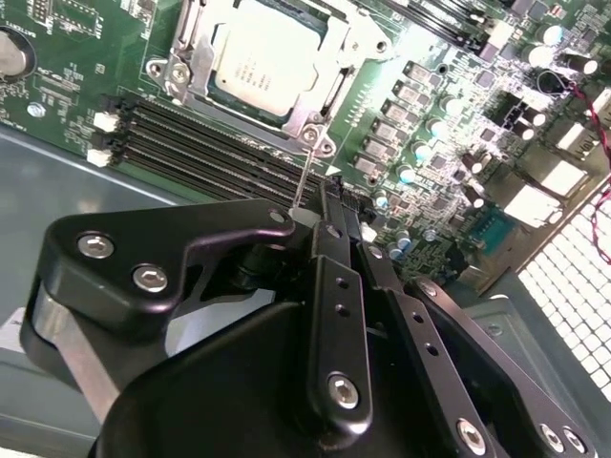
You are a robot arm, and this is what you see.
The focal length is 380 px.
I'm curious how wide the small square cpu is. Report lengths in cm.
4.3
Say how far the thin silvery metal cpu cover at x=196, y=43 is from the small square cpu at x=263, y=59. Report lengths in cm.
3.1
